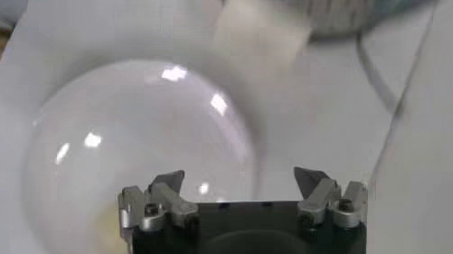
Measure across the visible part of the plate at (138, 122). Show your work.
Real size ≈ 31.3 cm
Edge pixels: (28, 219), (229, 99)
Size in the image = √((229 − 28)² + (219 − 99)²) = 234 px
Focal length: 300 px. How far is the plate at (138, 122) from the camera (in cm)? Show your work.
Depth = focal length × real size ÷ size in the image = 300 × 31.3 ÷ 234 = 40.1 cm
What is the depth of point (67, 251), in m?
0.398
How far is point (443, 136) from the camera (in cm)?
42.5
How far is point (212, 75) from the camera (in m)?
0.454
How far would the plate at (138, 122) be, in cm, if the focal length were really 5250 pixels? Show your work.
Depth = focal length × real size ÷ size in the image = 5250 × 31.3 ÷ 234 = 702.2 cm
